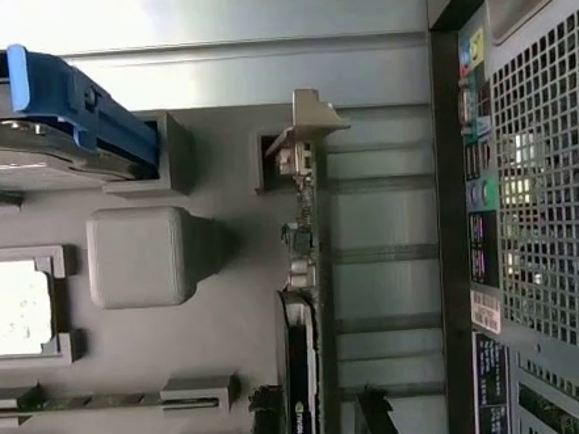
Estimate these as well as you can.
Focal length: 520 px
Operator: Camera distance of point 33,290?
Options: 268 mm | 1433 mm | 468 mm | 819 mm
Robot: 268 mm
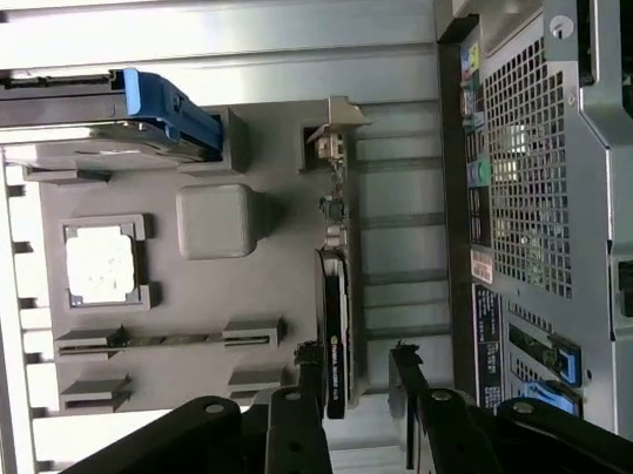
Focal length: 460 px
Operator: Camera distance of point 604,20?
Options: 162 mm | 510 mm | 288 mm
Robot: 162 mm
